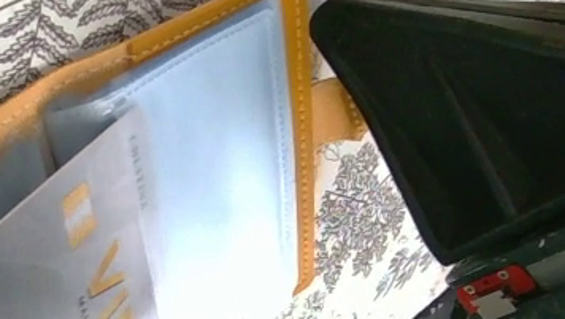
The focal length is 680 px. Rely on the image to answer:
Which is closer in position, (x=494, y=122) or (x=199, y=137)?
(x=199, y=137)

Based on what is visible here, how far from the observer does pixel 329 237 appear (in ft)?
0.877

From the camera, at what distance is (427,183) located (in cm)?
20.0

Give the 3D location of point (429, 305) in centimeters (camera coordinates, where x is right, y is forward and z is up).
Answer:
(8.1, 40.3, -8.4)

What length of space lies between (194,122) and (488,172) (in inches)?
3.01

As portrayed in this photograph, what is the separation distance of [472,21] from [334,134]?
0.214ft

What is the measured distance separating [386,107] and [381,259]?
0.132 meters

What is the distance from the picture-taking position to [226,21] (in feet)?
0.549

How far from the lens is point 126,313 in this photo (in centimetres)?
15.3

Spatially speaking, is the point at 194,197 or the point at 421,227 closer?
the point at 194,197

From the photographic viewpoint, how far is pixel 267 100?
0.185 metres

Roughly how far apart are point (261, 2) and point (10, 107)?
0.074 m

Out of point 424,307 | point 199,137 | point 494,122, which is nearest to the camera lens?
point 199,137

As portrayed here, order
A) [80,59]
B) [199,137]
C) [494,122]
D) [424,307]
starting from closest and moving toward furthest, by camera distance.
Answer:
[80,59]
[199,137]
[494,122]
[424,307]

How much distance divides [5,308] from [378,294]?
237 mm

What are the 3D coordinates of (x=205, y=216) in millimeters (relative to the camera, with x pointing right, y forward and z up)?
(-20, 176, -15)

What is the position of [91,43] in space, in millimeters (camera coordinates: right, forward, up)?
(-40, 143, 25)

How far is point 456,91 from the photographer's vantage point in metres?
0.190

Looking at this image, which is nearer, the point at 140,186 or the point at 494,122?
the point at 140,186

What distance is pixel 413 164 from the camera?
0.658 feet

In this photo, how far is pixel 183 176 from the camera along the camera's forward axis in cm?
16.4

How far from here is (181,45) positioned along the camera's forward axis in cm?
15.7

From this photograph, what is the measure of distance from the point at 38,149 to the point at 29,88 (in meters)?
0.012
